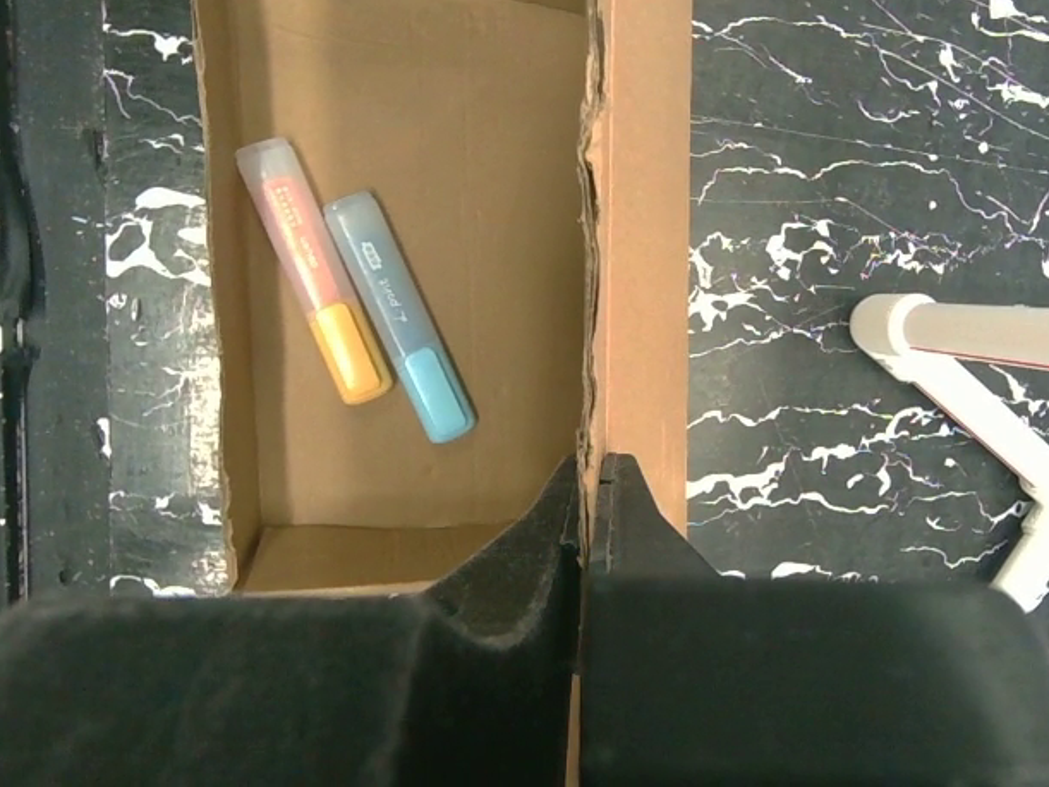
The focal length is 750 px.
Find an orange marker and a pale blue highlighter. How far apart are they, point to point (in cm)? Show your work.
Orange marker: pixel (268, 160), depth ~ 31.9 cm
Pale blue highlighter: pixel (359, 229), depth ~ 32.8 cm
Offset in the image plane ~ 4.6 cm
Depth offset = 32.8 - 31.9 = 0.9 cm
Straight-line distance = sqrt(offset in the image plane**2 + depth offset**2) = sqrt(4.6**2 + 0.9**2) = 4.7 cm
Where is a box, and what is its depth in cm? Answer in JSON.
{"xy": [471, 86], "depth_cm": 34.2}
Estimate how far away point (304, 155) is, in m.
0.328
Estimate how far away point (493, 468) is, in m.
0.366
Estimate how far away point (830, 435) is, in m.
0.429
